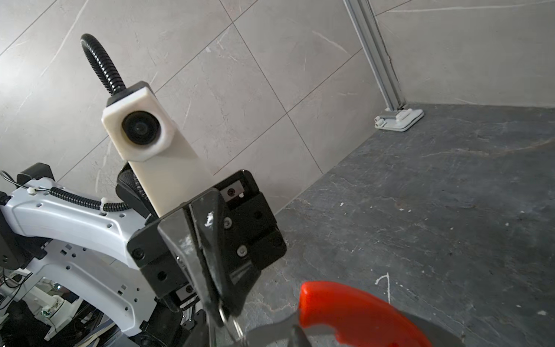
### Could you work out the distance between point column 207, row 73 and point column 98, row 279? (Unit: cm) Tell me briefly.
Estimated: 50.6 cm.

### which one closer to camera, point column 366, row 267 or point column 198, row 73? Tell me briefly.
Point column 366, row 267 is the nearer one.

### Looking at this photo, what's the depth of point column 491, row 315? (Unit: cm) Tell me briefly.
29.7 cm from the camera.

